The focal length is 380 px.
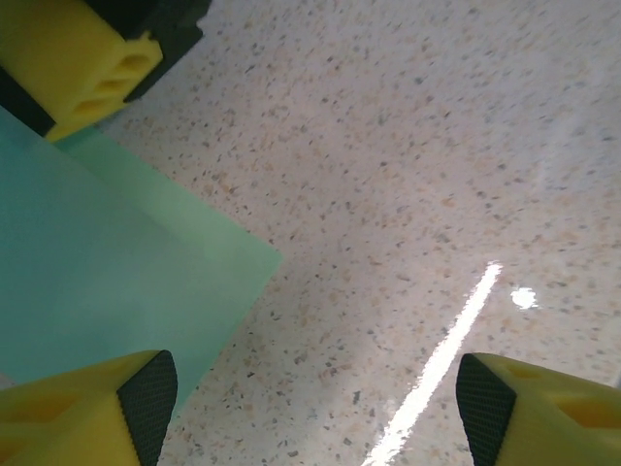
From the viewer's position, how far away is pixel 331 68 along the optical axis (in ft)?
0.589

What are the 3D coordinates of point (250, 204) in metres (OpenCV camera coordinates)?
(-0.026, -0.012, 0.166)

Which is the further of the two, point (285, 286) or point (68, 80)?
point (285, 286)

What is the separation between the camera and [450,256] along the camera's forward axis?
171 mm

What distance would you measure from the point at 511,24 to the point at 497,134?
62 millimetres

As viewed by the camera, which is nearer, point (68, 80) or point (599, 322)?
point (68, 80)

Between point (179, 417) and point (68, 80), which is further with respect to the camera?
point (179, 417)

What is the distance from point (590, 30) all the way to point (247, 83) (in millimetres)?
181

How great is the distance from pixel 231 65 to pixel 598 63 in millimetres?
188

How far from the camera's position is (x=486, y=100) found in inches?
7.28

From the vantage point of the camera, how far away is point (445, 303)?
16.8cm

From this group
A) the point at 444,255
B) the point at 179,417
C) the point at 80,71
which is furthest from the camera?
the point at 444,255

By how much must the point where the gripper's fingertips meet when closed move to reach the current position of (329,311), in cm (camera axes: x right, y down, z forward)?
(0.7, 0.0, 7.0)

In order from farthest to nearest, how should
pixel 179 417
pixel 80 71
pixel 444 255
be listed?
pixel 444 255 > pixel 179 417 > pixel 80 71

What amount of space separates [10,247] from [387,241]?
0.521ft

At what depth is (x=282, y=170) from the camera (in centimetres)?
17.0

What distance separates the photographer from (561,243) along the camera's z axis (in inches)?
6.99

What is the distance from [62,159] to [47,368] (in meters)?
0.086

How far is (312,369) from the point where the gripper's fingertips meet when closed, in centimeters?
6.9

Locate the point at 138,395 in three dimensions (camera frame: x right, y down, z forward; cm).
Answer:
(-3.5, 3.3, 7.6)

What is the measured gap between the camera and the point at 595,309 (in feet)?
0.571

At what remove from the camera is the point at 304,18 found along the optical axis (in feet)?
0.597

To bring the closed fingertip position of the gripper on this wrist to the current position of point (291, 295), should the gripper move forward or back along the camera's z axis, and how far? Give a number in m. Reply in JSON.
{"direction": "forward", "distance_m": 0.069}

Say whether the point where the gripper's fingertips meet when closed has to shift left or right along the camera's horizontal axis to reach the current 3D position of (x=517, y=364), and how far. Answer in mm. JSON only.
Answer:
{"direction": "right", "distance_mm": 43}

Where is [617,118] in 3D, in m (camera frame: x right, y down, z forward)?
(0.157, -0.058, 0.190)

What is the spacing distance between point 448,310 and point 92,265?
0.154 metres

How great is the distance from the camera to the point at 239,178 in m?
0.167
